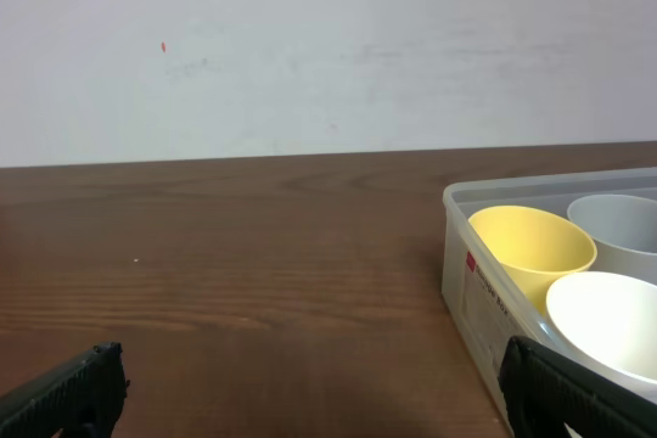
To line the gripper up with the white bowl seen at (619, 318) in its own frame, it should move 170 mm to the right and 67 mm down.
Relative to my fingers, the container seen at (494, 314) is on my right.
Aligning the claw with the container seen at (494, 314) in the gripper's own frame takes 116 mm to the right and 84 mm down.
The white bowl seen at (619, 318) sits 212 mm from the camera.
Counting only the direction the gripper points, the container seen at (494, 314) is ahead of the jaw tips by 122 mm.
